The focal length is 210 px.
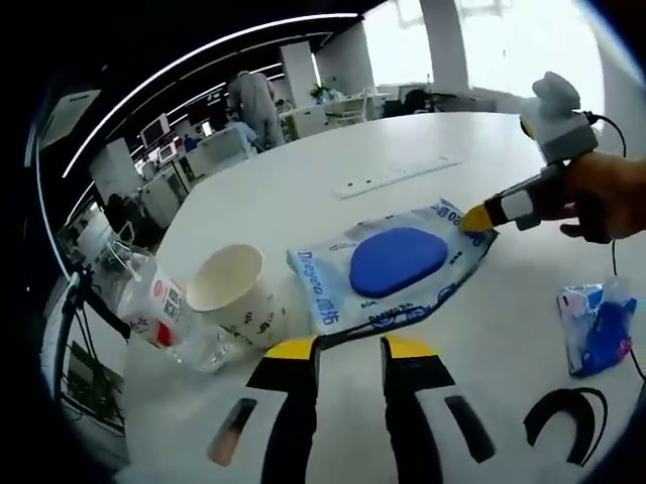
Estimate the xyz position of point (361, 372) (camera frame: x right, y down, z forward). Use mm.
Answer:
(14, 99, 151)

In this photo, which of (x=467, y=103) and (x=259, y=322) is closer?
(x=259, y=322)

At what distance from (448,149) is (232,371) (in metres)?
0.603

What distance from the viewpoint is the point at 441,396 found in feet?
0.192

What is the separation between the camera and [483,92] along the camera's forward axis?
1573 millimetres

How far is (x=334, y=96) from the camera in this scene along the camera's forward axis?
2.563 m

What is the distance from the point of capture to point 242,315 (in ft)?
0.441

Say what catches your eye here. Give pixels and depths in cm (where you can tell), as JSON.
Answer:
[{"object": "clear bottle", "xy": [162, 313]}, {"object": "blue oval lid", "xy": [392, 264], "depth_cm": 21.0}, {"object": "round white table", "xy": [303, 192], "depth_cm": 39.8}, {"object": "white paper cup", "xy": [233, 294]}]

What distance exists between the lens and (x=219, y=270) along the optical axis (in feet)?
0.531

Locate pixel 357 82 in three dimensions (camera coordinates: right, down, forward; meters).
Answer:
(0.308, -3.749, 3.732)

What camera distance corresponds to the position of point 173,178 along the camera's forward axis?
238.0cm

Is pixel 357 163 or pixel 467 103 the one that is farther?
pixel 467 103

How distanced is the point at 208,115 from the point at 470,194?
323.5 centimetres

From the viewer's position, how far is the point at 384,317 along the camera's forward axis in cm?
17.3

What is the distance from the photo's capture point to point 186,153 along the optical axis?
2.299m

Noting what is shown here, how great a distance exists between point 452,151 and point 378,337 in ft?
1.581

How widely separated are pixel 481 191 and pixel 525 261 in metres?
0.164

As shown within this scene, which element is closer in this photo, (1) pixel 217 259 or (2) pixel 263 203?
(1) pixel 217 259
